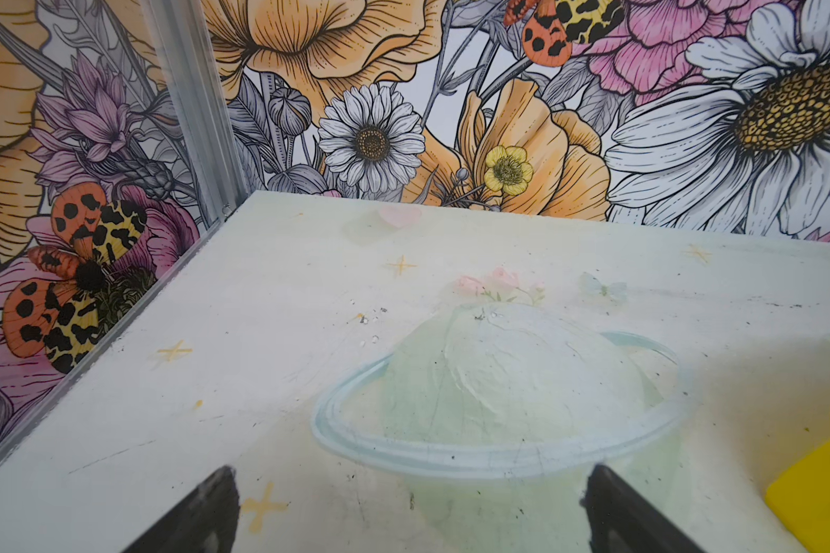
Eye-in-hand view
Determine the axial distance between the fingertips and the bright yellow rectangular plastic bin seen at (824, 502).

Approximately 4.8 centimetres.

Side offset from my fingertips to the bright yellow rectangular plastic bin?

20.3 centimetres to the right, more or less.

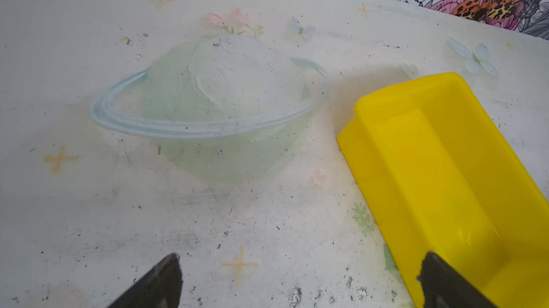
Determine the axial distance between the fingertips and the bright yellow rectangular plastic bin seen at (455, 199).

Approximately 19.1 centimetres.

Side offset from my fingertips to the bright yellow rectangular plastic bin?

20.7 centimetres to the right, more or less.

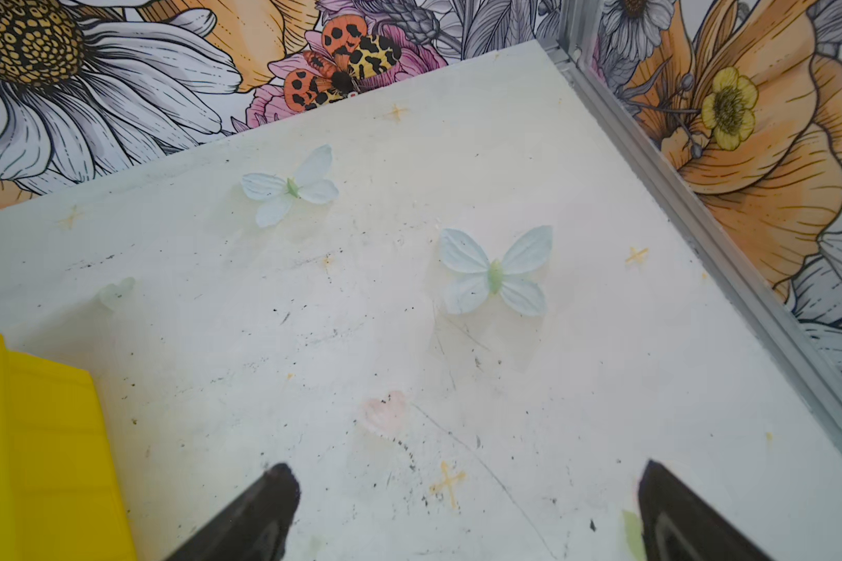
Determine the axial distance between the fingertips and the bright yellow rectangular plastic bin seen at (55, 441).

Approximately 9.2 centimetres.

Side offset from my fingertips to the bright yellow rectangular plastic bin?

25.5 centimetres to the left, more or less.

